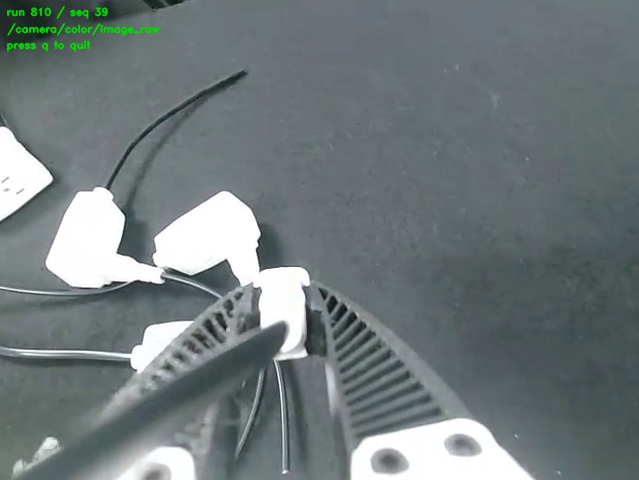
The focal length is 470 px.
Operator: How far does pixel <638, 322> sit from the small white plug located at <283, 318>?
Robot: roughly 6.9in
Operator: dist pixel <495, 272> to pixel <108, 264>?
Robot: roughly 7.7in
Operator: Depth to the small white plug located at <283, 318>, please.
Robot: roughly 4.5in
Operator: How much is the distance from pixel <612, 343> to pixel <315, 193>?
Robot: roughly 6.2in
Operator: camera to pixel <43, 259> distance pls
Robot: roughly 10.9in
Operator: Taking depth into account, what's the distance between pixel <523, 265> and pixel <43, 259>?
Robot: roughly 10.4in
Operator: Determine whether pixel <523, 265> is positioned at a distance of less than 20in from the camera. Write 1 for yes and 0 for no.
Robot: 1
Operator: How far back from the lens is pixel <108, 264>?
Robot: roughly 9.6in
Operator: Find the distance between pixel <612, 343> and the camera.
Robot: roughly 8.1in
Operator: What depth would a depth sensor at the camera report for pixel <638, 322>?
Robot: roughly 8.2in
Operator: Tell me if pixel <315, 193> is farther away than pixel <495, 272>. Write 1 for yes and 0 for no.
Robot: 1
